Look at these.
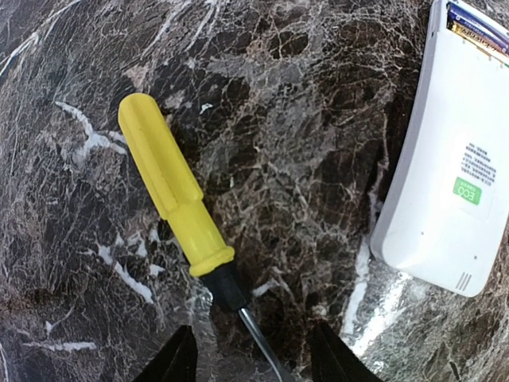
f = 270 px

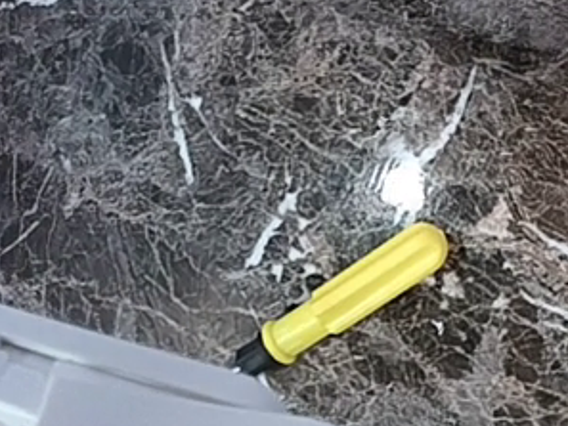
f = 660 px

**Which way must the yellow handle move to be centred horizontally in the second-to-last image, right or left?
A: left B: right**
B

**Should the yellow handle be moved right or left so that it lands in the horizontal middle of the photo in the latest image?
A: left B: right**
A

